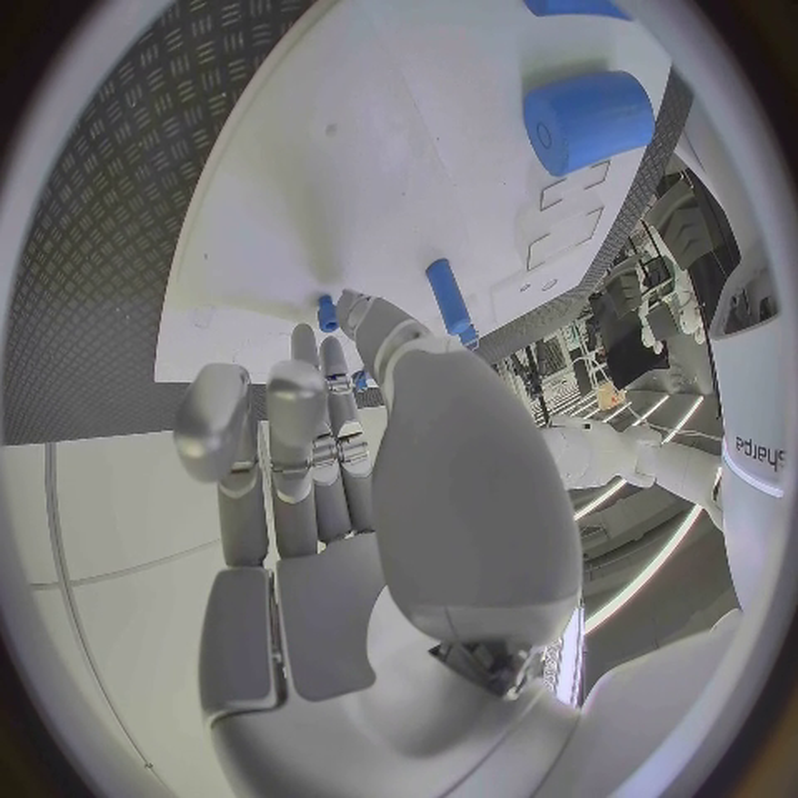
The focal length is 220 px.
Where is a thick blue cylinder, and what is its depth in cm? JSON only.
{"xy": [444, 286], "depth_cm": 12.8}
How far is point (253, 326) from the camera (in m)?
0.13
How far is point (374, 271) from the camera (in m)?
0.13
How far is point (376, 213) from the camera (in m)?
0.09
